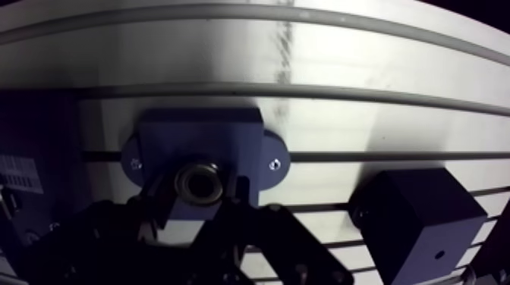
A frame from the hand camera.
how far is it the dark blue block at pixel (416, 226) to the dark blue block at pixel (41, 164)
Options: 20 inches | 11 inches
11 inches
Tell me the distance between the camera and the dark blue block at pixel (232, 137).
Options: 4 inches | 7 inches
7 inches
